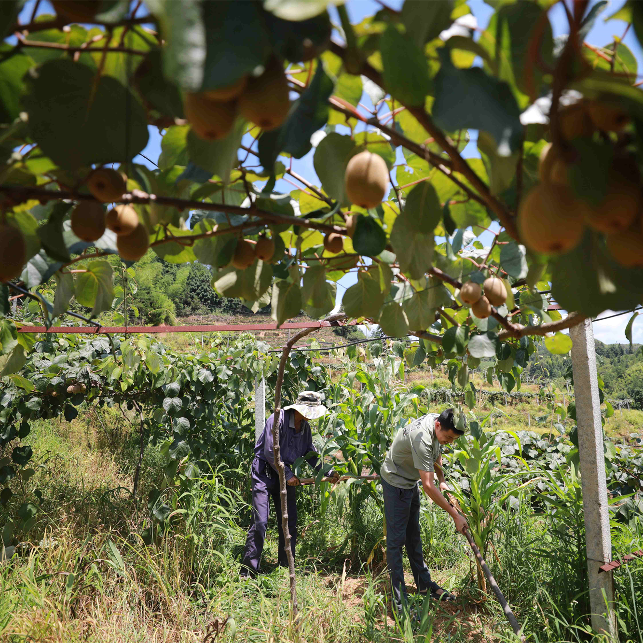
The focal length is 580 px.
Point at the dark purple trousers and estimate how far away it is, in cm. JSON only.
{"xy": [261, 516], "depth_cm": 461.8}
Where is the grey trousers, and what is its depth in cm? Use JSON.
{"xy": [403, 537], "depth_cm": 427.2}
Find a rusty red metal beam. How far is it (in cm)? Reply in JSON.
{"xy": [182, 330], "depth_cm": 443.8}
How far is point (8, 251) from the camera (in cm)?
124.6
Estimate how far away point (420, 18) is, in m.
1.110
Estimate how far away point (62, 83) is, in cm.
119.7
